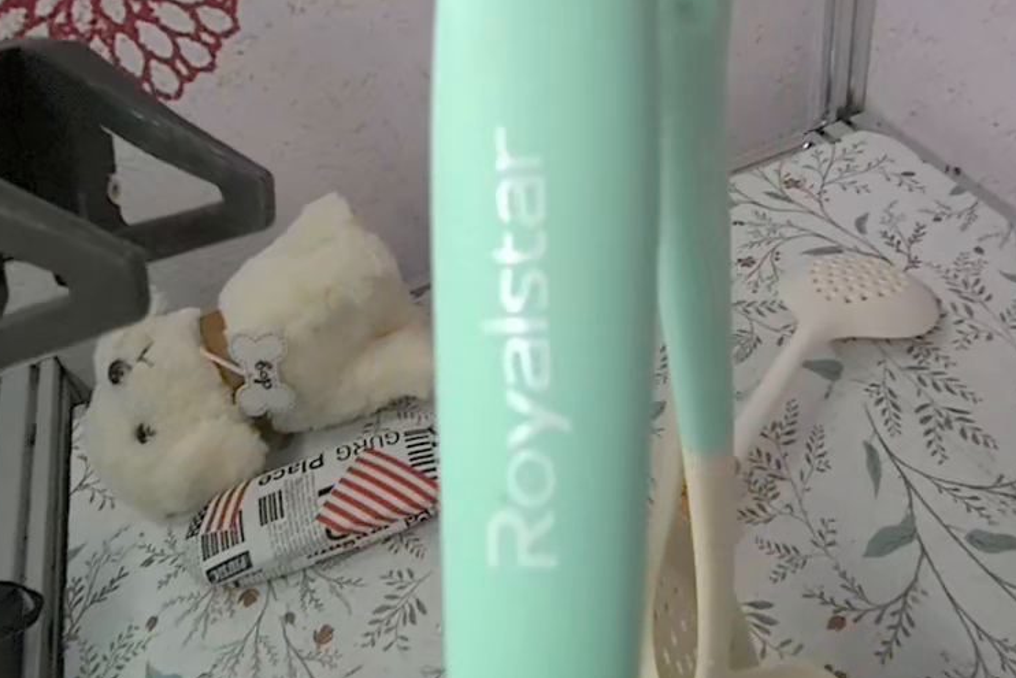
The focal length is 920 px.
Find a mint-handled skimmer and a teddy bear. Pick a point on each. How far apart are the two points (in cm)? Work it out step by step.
Mint-handled skimmer: at (545, 214), depth ~ 6.5 cm
Teddy bear: at (308, 345), depth ~ 59.1 cm
Gap across the image ~ 15.6 cm
Depth gap = 59.1 - 6.5 = 52.6 cm
Total distance = sqrt(gap across the image**2 + depth gap**2) = sqrt(15.6**2 + 52.6**2) = 54.9 cm
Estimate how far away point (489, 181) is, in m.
0.07
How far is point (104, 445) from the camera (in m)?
0.58
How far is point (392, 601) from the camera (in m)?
0.54
